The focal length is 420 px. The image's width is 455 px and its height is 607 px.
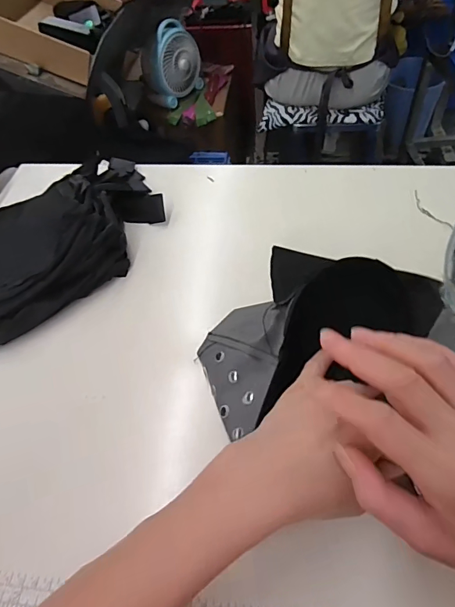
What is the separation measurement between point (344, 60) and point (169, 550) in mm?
1226

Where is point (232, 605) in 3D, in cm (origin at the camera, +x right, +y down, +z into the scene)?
(0.3, 19.7, 30.2)

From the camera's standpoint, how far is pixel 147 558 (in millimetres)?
245

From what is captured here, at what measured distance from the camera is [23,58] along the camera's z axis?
93.1cm

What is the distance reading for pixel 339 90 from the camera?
3.798 feet

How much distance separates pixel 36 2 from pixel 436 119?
1.756 meters

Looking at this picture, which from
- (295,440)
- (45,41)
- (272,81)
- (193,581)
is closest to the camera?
(193,581)

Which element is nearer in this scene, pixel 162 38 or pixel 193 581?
pixel 193 581

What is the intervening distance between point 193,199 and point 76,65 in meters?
0.653

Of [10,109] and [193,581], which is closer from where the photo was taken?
[193,581]

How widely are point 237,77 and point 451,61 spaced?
0.860 meters

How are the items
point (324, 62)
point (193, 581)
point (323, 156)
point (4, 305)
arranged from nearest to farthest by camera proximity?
point (193, 581) → point (4, 305) → point (324, 62) → point (323, 156)

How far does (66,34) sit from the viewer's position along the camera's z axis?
957 millimetres

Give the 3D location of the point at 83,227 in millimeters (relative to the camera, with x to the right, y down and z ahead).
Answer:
(-154, -83, 440)

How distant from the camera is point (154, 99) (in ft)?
4.877

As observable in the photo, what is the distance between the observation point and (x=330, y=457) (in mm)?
264

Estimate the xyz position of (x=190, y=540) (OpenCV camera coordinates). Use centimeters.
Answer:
(-2.1, 12.7, 24.4)

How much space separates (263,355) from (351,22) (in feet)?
3.563

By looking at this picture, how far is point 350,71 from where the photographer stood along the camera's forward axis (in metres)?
1.135

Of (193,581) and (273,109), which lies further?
(273,109)

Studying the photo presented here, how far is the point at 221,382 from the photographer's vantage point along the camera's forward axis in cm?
37.3

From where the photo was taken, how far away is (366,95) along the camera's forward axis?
1188 millimetres

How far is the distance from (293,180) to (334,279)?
10.39 inches
